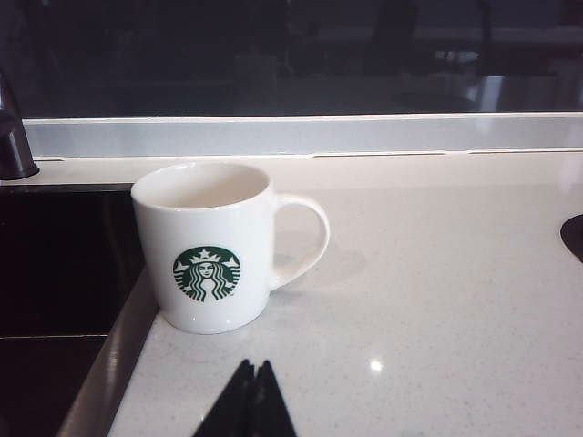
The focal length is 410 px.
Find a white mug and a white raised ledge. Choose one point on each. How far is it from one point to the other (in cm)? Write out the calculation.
White mug: at (206, 248), depth ≈ 23.8 cm
White raised ledge: at (300, 135), depth ≈ 58.1 cm
Gap in the image plane ≈ 14.5 cm
Depth gap = 58.1 − 23.8 = 34.3 cm
Distance = √(gap in the image plane² + depth gap²) = √(14.5² + 34.3²) = 37.2 cm
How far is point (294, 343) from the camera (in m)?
0.26
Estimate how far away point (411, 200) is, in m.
0.46
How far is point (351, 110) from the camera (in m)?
0.59
